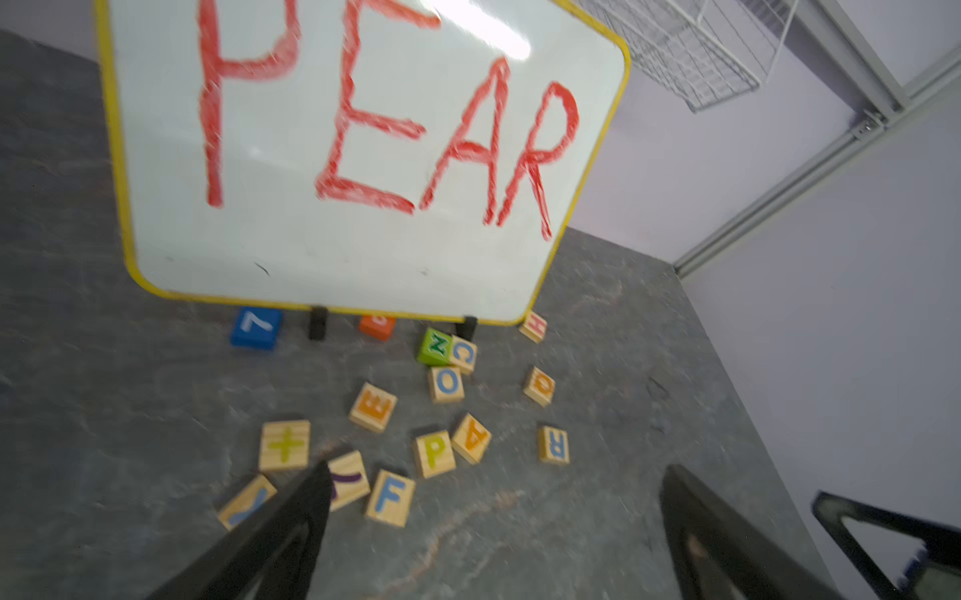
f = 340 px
Q1. If you spun the picture half a turn, which of the block near (388, 505) or the blue cube near (258, 321) would sit lower in the frame? Format: JSON
A1. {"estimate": "the blue cube"}

Q2. To centre the blue cube near (258, 321) in a zoomed-in view, which direction should the image itself be dragged, left or right? Format: JSON
A2. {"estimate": "right"}

